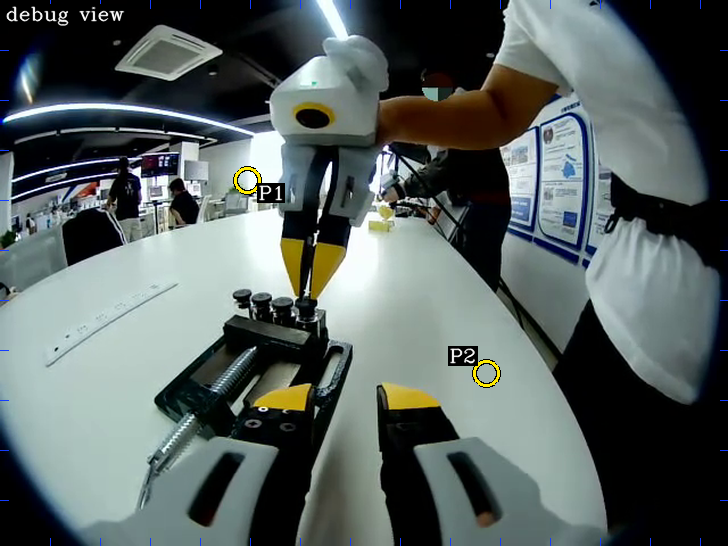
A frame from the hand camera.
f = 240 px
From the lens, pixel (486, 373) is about 0.2 m away.
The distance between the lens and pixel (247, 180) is 5.4 m.
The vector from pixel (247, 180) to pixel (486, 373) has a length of 6.4 m.
